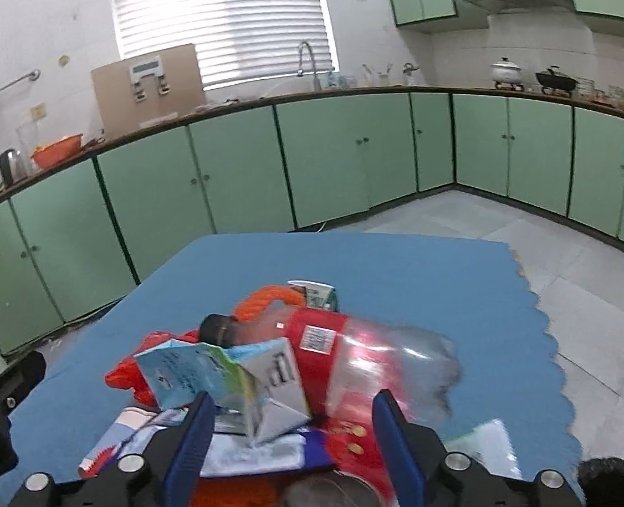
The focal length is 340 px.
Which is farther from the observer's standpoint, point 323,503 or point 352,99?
point 352,99

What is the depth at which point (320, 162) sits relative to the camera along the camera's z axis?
5.874 feet

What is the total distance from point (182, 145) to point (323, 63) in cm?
133.6

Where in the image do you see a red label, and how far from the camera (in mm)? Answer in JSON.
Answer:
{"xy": [313, 363], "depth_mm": 172}

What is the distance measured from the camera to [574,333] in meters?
0.914

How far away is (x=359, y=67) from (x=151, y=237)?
75.99 inches

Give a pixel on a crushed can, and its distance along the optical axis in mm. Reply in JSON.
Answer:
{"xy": [332, 502], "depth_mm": 131}

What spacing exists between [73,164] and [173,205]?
0.520 metres

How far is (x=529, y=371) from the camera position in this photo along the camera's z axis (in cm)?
23.2

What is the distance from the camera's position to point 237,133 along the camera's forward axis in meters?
1.529

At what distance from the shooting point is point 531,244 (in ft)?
4.978

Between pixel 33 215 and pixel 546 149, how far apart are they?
2705 mm

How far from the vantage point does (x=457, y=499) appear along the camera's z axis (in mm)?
56

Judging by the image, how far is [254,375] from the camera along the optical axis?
0.156 metres

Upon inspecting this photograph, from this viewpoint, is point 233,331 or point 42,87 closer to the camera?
point 233,331

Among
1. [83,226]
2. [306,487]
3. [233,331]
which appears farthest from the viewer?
[83,226]

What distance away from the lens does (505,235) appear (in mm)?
1640

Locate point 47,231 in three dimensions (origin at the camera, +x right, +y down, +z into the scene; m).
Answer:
(-1.159, -0.152, 1.176)

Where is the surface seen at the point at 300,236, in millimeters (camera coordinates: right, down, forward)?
(-19, -28, 564)
